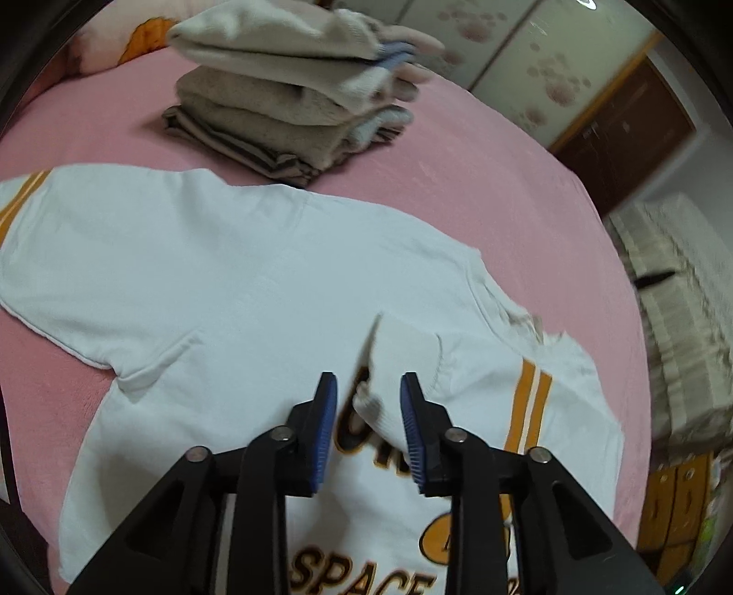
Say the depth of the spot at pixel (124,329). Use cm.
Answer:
Roughly 11.7 cm.
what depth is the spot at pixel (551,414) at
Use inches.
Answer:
Roughly 8.6 in.
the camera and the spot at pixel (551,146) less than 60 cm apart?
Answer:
No.
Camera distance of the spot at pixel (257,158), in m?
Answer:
Roughly 0.217 m.
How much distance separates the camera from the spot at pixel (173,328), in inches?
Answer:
Roughly 5.3 in.
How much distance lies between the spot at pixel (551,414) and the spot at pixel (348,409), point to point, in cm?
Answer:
Roughly 20.6 cm.
